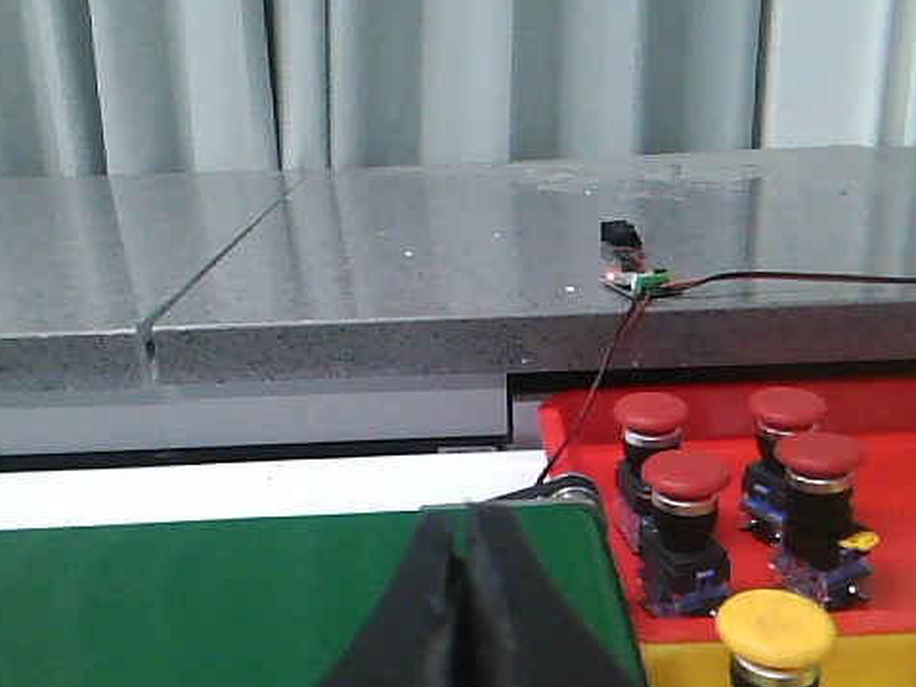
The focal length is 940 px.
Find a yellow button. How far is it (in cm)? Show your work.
Pixel: (777, 630)
Opposite edges: (718, 629), (834, 629)
Size in the image = 834 - 718 = 116 px
True size ≈ 3.7 cm
Depth = focal length * true size / size in the image = 940 * 3.7 / 116 = 30.0 cm
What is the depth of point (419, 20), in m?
1.186
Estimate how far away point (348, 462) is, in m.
0.609
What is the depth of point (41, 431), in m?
0.615
